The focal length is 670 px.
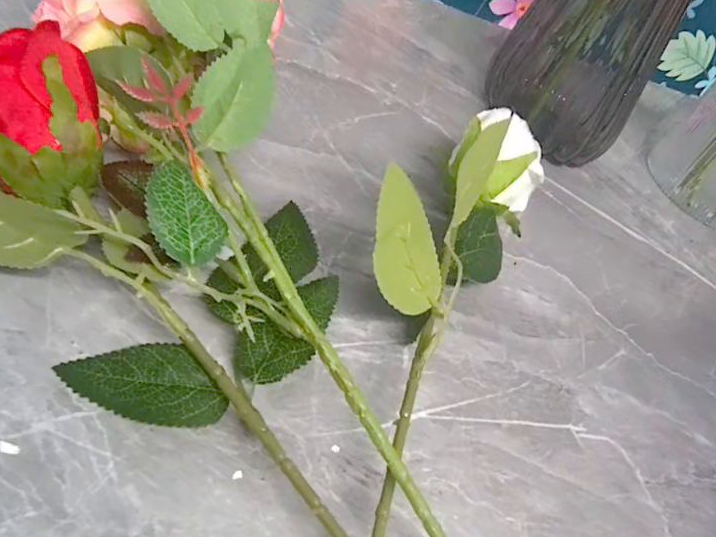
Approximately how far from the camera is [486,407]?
0.29 meters

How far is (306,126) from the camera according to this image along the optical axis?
0.38 metres

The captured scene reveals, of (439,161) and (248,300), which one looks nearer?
(248,300)

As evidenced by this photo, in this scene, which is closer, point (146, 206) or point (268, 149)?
point (146, 206)

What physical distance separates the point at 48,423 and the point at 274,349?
0.08m

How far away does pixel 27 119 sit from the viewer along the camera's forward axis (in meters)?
0.25

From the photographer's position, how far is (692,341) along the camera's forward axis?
394 millimetres

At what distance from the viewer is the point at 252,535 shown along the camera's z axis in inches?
8.42

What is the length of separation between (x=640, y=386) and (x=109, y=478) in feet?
0.87

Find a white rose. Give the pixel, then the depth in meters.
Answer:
[510, 151], 0.358 meters

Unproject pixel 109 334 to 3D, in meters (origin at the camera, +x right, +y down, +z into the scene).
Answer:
(-0.089, 0.024, 0.246)

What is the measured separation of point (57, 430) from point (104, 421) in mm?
14

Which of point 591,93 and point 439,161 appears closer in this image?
point 439,161

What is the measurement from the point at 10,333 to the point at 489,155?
214 mm

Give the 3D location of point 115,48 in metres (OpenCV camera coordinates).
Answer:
(-0.095, -0.079, 0.282)

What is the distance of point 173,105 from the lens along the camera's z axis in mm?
266

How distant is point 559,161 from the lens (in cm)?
47.0

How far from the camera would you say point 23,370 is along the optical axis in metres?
0.22
